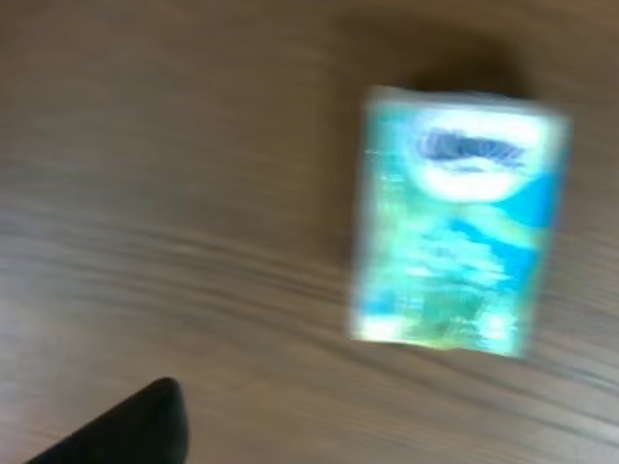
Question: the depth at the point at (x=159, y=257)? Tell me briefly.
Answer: The point at (x=159, y=257) sits about 20.9 cm away.

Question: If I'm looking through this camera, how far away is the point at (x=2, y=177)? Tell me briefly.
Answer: 21.1 cm.

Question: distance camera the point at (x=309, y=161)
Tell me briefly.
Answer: It's about 18.7 cm away.

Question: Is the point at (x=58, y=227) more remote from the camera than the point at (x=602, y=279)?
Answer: yep

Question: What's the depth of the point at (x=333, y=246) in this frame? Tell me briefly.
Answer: 19.5 cm, roughly.

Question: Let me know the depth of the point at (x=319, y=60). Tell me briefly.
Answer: Close to 17.7 cm.

